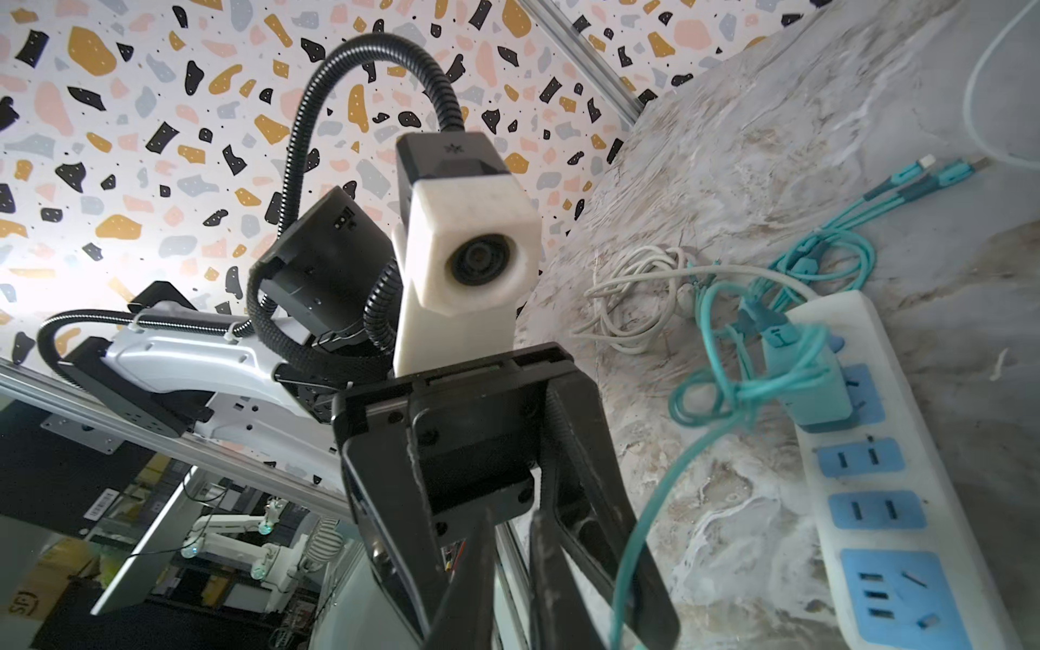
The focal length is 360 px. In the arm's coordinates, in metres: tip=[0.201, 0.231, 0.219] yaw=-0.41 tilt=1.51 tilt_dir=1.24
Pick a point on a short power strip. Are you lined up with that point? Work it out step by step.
Short power strip: pixel (915, 594)
Where the gripper would land if lowered vertically: (610, 580)
Gap right in the picture ≈ 0.049 m
Gap up in the picture ≈ 0.020 m, after correcting for the viewing angle (in raw pixels, the point is below the landing spot)
Picture right, in the arm's axes = (cos(yaw), sin(yaw)) = (cos(-0.41), sin(-0.41)) = (0.917, -0.399)
Picture up, in the arm's axes = (-sin(yaw), cos(yaw)) = (0.399, 0.917)
Move = gap right × picture right + gap up × picture up = 0.049 × (0.917, -0.399) + 0.020 × (0.399, 0.917) = (0.053, -0.001) m
Goal = tip + move = (0.201, 0.231) + (0.053, -0.001) = (0.254, 0.230) m
Length of the move = √(0.053² + (-0.001)²) = 0.053 m
Lined up (within 0.02 m)? 0.053 ≥ 0.02, so no
